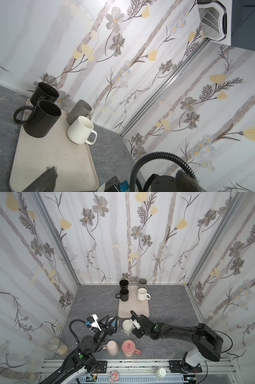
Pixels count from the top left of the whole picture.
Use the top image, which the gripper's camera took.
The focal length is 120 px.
- The white mug at pixel (x=81, y=130): nearer than 590 millimetres to the end effector's fingertips?
- yes
